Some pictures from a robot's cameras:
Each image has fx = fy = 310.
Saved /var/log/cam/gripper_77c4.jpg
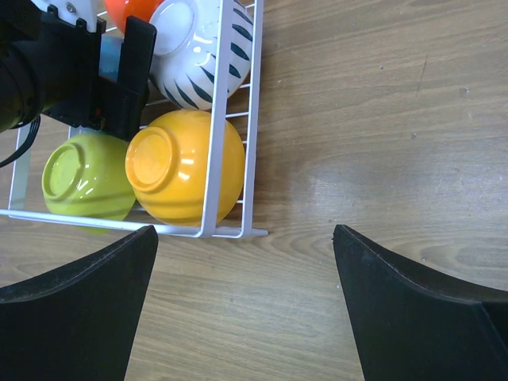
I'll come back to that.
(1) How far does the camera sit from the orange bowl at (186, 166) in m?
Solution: The orange bowl at (186, 166) sits about 0.237 m away.
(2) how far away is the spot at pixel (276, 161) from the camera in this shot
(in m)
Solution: The spot at pixel (276, 161) sits about 0.307 m away.
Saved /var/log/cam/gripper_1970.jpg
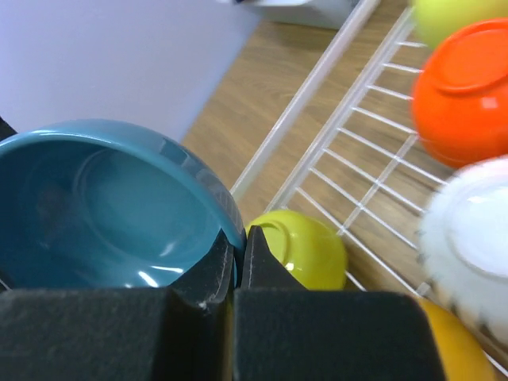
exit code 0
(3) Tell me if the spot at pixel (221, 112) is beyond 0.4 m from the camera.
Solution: Yes.
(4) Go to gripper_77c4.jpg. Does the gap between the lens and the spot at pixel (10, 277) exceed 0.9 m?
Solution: No.
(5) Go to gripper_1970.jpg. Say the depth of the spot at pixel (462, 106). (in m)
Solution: I'd say 0.197 m.
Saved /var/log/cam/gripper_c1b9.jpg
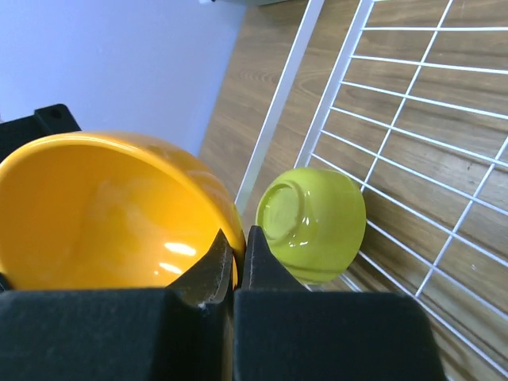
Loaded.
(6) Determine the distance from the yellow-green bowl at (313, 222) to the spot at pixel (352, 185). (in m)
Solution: Estimated: 0.055 m.
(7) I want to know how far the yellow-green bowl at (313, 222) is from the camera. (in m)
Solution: I'd estimate 0.249 m.
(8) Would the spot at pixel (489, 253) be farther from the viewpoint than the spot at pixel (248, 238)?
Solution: Yes.
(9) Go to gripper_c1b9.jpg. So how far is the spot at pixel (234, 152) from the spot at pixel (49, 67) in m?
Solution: Close to 0.408 m.
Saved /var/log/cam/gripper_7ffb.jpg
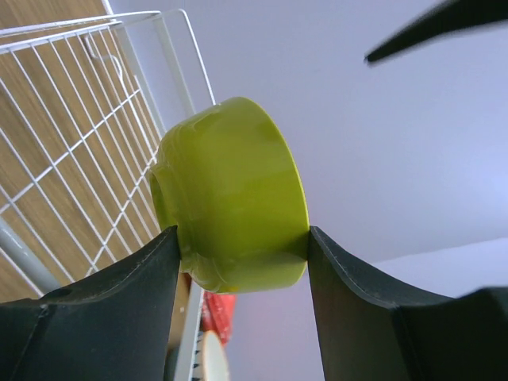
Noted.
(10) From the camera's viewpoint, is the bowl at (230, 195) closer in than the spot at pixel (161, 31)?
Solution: Yes.
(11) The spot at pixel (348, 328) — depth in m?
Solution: That's 0.075 m.
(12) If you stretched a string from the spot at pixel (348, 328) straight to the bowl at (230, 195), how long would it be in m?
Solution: About 0.072 m.
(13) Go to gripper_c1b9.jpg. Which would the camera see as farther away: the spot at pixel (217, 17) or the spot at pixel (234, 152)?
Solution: The spot at pixel (217, 17) is further.
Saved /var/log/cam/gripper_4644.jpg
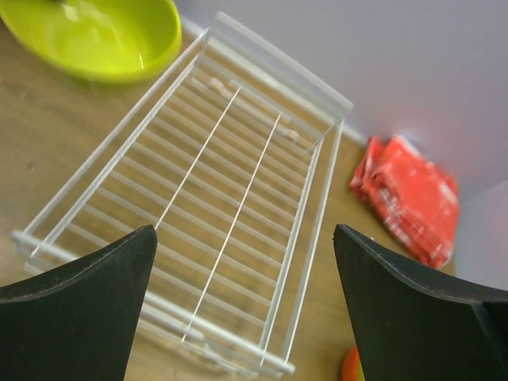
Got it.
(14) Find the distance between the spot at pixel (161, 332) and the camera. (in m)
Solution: The depth is 0.359 m.
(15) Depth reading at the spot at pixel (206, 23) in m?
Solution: The depth is 0.631 m.
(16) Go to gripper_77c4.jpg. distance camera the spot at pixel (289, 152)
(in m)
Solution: I'd estimate 0.302 m.
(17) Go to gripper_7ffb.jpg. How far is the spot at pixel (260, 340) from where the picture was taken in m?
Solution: 0.755 m or so.
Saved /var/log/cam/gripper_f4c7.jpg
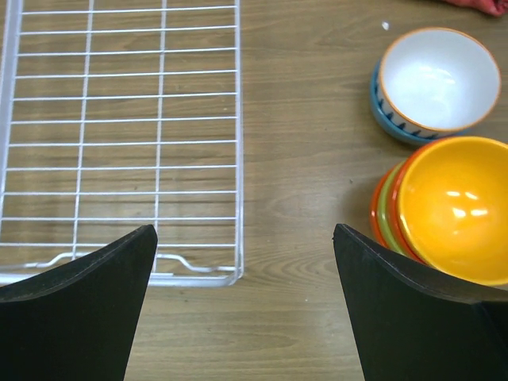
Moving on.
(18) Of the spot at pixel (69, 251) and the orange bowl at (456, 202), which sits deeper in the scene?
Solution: That's the spot at pixel (69, 251).
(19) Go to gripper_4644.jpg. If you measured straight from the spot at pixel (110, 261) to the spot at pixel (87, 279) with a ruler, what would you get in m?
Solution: About 0.014 m, straight-line.
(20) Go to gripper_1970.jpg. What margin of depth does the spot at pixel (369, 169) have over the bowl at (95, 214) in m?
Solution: The gap is 0.182 m.
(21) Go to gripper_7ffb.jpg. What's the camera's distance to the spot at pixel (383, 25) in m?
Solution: 0.548 m or so.
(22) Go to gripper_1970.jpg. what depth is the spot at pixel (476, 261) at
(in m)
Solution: It's about 0.157 m away.
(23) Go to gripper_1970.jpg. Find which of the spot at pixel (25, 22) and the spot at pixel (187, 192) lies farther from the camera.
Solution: That's the spot at pixel (25, 22).
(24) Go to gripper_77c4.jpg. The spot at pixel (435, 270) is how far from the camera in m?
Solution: Maybe 0.089 m.
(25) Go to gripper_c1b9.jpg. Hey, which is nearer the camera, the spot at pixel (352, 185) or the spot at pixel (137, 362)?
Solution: The spot at pixel (137, 362), by the look of it.
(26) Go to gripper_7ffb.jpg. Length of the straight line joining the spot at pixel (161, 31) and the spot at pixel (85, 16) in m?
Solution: About 0.111 m, straight-line.
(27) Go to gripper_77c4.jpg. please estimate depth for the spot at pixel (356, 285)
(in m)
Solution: About 0.115 m from the camera.
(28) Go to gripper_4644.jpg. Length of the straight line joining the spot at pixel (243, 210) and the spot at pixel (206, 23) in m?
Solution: About 0.409 m, straight-line.
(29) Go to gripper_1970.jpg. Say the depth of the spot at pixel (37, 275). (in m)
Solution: The camera is 0.148 m from the spot at pixel (37, 275).
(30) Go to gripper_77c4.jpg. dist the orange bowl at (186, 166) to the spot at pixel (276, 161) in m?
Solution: Around 0.102 m.
